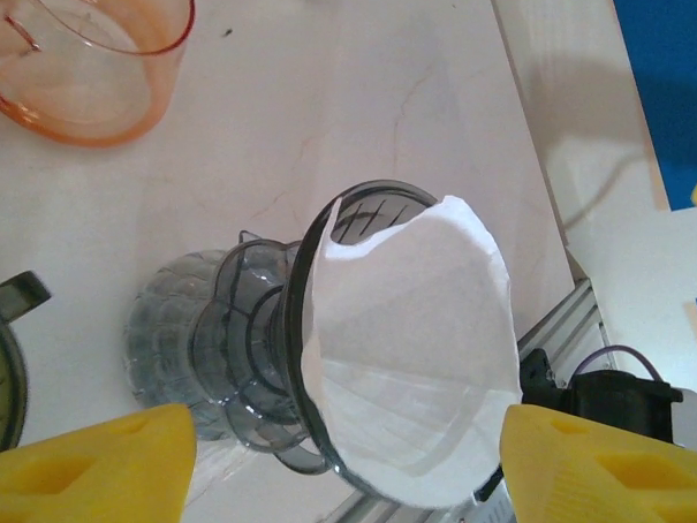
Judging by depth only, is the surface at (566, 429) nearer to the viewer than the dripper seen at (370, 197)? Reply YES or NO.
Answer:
YES
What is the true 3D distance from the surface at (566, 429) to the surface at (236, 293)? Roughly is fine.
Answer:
0.14 m
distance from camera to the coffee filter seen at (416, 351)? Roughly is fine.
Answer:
0.18 m
